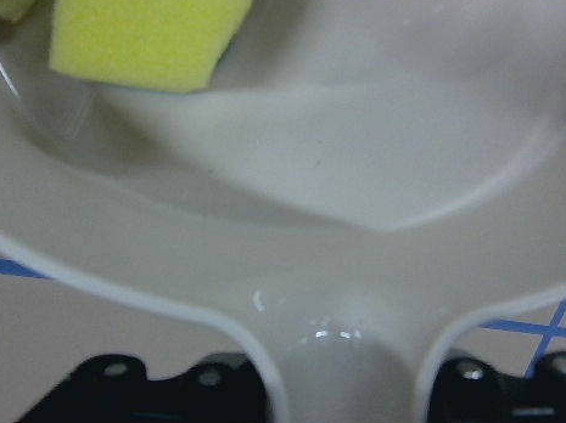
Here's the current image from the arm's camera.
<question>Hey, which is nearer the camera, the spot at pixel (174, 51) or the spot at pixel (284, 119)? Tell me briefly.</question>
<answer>Closer: the spot at pixel (174, 51)</answer>
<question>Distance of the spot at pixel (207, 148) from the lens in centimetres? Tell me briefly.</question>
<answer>18.1 centimetres or so.</answer>
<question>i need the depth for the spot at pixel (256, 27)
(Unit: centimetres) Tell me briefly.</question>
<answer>18.2 centimetres from the camera.</answer>
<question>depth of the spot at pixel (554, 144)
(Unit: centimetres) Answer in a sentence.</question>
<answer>The camera is 18.6 centimetres from the spot at pixel (554, 144).</answer>
